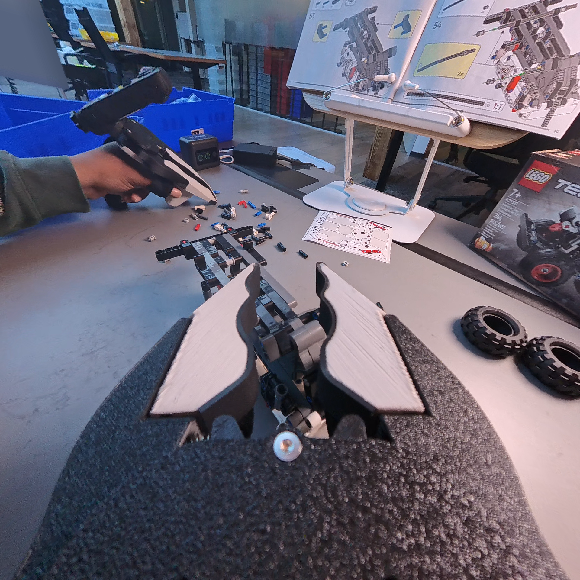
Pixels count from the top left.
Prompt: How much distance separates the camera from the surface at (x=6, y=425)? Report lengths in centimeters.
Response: 17.4 cm or so.

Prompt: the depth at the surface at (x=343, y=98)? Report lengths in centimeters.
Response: Approximately 35.6 cm.

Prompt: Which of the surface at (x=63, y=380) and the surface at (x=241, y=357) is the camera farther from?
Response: The surface at (x=63, y=380).

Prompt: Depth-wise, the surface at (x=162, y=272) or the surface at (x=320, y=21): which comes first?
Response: the surface at (x=162, y=272)

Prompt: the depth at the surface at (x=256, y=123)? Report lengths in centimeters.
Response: The depth is 397.7 cm.

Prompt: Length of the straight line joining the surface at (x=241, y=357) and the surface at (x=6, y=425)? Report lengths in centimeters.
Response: Just about 22.5 cm.

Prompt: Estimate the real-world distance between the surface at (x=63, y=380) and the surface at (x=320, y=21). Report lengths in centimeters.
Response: ~56.5 cm

